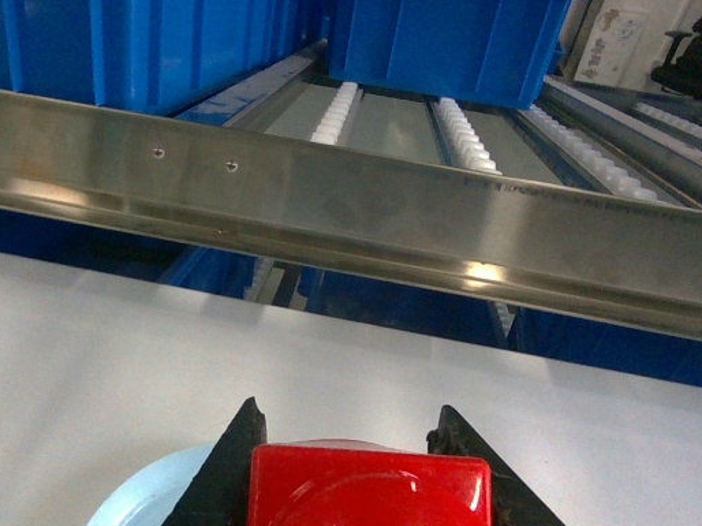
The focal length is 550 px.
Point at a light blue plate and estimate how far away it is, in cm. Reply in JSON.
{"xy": [126, 522], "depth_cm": 33.4}
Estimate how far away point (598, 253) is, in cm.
40.1
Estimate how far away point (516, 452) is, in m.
0.422
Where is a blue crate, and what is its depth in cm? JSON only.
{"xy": [469, 34], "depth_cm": 79.1}
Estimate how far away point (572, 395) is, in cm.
47.7
